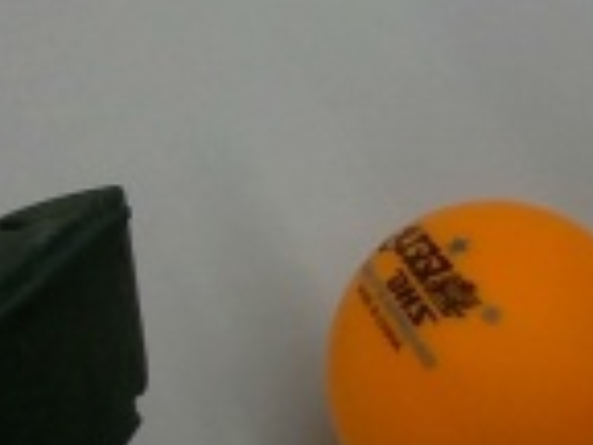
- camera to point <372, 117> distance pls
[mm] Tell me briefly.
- 145mm or so.
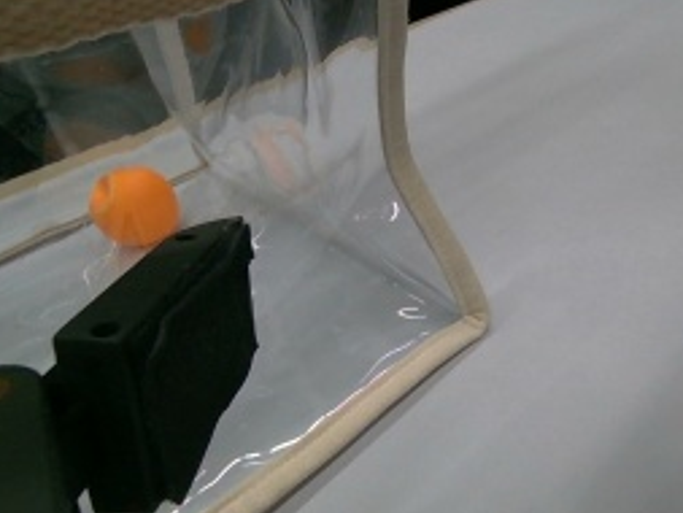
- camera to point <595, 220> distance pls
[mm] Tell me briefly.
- 249mm or so.
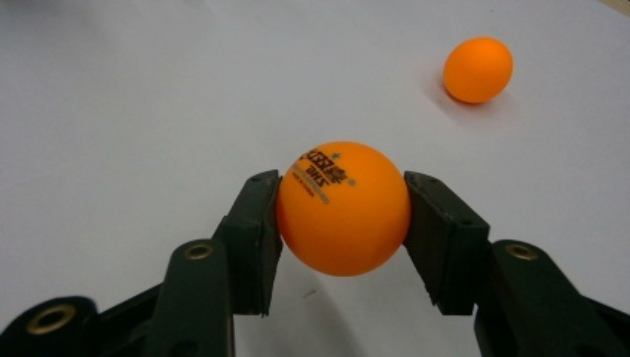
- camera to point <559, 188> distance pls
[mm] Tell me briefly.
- 183mm or so.
